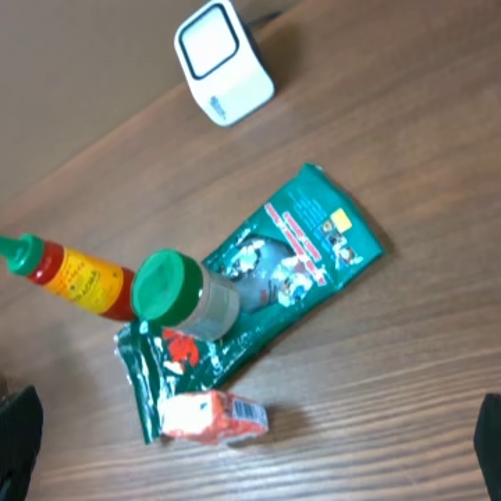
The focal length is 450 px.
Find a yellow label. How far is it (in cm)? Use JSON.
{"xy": [88, 280], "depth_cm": 45.9}
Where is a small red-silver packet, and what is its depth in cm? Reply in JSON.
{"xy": [212, 418], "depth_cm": 33.0}
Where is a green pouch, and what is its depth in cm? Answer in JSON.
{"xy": [301, 248], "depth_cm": 41.1}
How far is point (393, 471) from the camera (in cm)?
31.2
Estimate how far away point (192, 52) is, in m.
0.547
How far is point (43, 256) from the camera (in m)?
0.427
